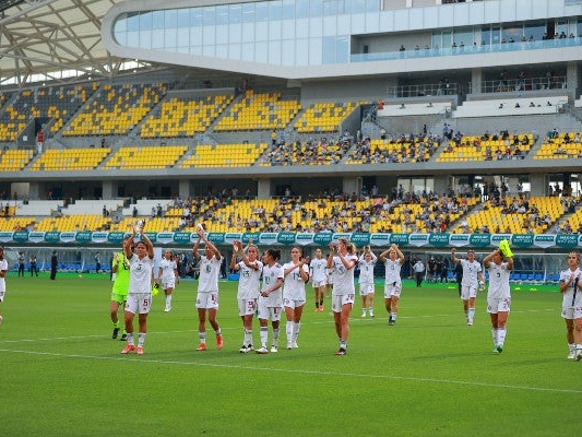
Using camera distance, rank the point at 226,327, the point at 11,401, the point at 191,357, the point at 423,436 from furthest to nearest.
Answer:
the point at 226,327 > the point at 191,357 > the point at 11,401 > the point at 423,436

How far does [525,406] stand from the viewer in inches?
601

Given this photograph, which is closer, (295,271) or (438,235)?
(295,271)

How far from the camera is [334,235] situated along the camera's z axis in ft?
225

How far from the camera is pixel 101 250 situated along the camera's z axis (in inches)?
3071

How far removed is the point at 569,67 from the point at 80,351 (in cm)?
5903

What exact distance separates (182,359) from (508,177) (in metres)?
58.2

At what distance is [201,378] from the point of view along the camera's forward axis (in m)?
18.3

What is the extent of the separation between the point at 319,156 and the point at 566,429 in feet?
218

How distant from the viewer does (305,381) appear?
18.0 metres

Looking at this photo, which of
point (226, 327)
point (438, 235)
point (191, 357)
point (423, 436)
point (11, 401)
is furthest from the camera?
point (438, 235)

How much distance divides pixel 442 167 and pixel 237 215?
15762 mm

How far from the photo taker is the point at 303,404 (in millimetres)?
15415

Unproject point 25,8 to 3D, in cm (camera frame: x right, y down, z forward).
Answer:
(-1905, -1509, 7768)

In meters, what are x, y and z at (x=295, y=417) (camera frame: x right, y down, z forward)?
(0.06, 2.63, 14.28)

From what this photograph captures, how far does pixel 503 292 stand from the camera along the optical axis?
23126 mm

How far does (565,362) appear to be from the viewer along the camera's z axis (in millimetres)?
21207

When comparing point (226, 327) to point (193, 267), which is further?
point (193, 267)

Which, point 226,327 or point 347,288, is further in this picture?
point 226,327

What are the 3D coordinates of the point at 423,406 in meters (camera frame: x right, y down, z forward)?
(1.86, 2.66, 15.28)

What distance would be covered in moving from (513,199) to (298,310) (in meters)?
51.0

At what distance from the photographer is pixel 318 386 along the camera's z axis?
17.4 m

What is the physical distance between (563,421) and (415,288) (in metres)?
46.6
